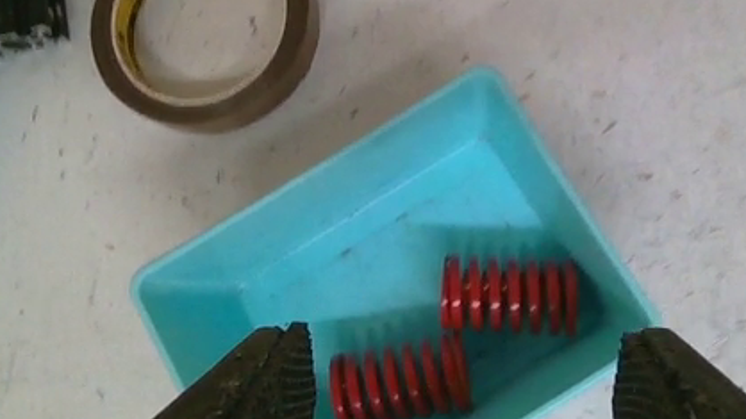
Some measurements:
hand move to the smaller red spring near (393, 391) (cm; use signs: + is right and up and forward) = [-2.9, -12.8, 11.6]
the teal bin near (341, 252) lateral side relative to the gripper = left
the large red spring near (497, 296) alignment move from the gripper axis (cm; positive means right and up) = [0.9, -10.0]
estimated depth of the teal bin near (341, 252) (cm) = 29.5
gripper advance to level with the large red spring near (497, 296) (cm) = 13.6
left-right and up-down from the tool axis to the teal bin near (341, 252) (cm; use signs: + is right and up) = [-5.5, -10.5]
